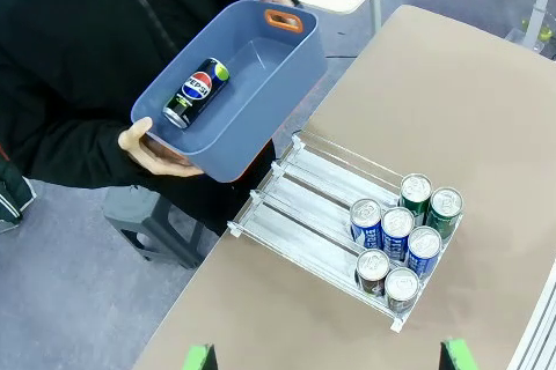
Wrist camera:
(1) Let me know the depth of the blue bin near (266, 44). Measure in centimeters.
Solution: About 68.2 cm
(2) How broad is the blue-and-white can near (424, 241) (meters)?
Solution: About 0.047 m
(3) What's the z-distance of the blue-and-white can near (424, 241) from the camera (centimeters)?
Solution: About 61.7 cm
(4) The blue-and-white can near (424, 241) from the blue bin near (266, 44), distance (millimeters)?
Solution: About 430 mm
